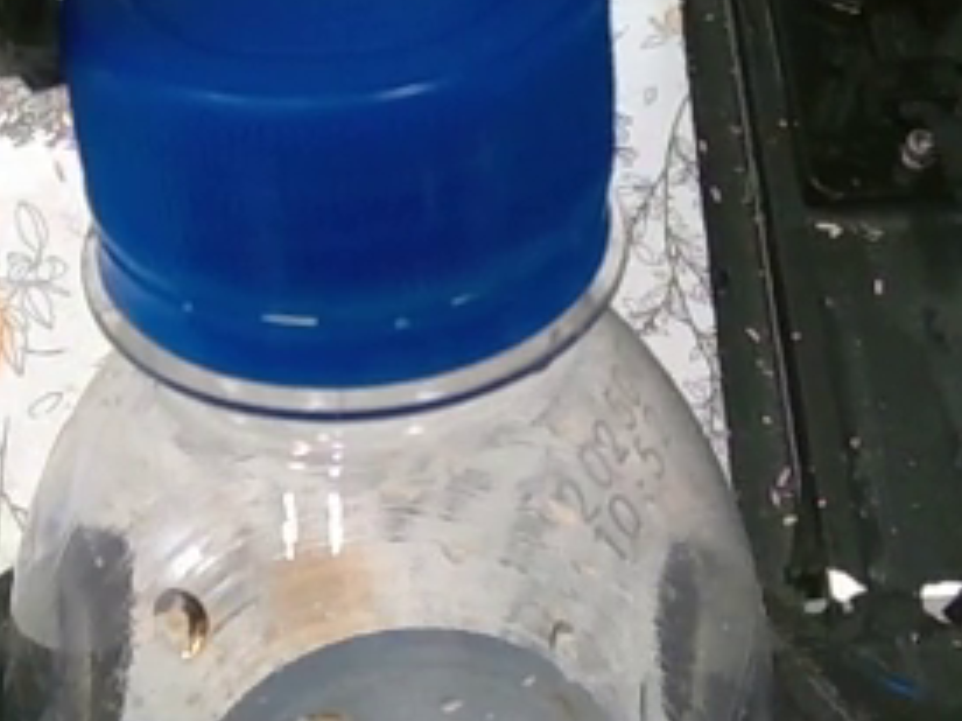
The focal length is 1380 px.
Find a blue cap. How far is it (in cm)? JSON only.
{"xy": [341, 75], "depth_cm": 6.3}
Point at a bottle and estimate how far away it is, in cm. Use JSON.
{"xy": [386, 617], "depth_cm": 8.1}
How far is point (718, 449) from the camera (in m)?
0.39
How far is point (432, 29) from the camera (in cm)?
6.5
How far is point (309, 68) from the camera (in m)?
0.06
